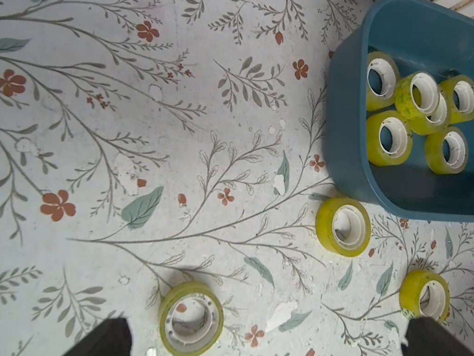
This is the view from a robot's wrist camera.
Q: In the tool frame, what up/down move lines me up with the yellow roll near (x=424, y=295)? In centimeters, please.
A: 17.6 cm down
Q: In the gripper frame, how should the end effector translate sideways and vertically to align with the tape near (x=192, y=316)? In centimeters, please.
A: 6.1 cm left, 10.9 cm down
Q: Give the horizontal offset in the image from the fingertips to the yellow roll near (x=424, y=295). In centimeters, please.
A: 15.5 cm right
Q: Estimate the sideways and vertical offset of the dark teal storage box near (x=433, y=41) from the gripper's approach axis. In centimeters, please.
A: 15.4 cm right, 5.0 cm up
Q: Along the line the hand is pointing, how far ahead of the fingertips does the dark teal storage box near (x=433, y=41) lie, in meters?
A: 0.256 m
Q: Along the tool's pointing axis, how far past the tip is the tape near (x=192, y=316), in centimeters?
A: 9.1 cm
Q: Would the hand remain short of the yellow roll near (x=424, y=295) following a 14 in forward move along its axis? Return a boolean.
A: false
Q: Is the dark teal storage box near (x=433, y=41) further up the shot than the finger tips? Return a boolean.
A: true
